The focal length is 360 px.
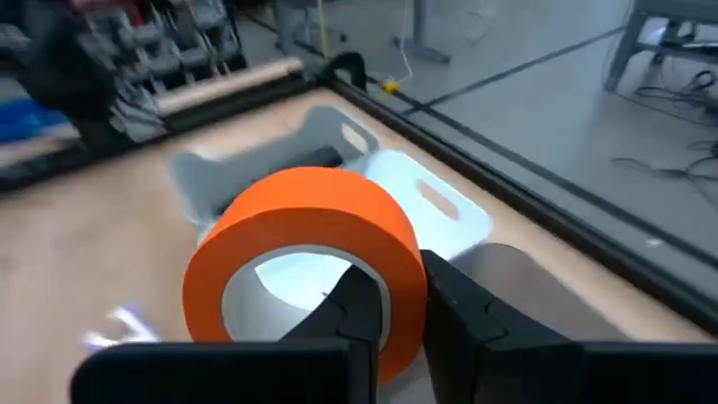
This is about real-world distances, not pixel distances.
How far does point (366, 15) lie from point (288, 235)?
445.7 centimetres

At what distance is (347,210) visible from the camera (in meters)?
0.080

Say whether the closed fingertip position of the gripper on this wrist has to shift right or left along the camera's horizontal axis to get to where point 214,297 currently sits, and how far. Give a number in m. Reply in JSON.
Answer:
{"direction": "left", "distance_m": 0.045}

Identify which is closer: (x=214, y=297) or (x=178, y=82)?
(x=214, y=297)

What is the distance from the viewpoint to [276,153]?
17.35 inches

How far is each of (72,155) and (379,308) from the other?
617 millimetres

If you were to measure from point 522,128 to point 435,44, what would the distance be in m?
1.522

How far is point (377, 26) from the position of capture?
372.4 centimetres

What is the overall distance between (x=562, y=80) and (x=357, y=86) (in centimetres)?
241.8

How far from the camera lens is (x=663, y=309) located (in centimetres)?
29.0

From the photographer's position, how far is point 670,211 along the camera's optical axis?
4.946 feet

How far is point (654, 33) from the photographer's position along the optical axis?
2178 millimetres

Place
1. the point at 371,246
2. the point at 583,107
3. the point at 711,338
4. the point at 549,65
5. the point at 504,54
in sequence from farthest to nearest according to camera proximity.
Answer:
the point at 504,54, the point at 549,65, the point at 583,107, the point at 711,338, the point at 371,246

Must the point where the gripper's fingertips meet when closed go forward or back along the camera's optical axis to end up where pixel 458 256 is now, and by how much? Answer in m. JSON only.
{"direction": "forward", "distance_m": 0.144}

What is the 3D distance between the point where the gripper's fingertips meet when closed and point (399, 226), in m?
0.023

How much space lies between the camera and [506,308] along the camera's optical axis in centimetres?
6.9

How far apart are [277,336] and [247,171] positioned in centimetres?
34.6

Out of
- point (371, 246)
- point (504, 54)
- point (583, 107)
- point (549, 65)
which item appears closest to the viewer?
point (371, 246)

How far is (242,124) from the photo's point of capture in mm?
584

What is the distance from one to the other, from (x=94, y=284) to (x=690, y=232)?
6.208ft

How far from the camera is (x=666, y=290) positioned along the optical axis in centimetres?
29.1

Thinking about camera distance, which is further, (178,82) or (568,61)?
(568,61)

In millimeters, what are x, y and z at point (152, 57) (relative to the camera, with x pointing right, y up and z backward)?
(-1091, 763, -1880)

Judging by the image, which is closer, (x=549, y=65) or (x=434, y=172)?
(x=434, y=172)

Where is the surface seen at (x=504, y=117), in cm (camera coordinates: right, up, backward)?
(88.4, 52.6, -220.4)

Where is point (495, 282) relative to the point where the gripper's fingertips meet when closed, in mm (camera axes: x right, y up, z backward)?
(90, -40, -158)

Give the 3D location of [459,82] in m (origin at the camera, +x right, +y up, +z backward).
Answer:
(0.723, 0.877, -2.619)
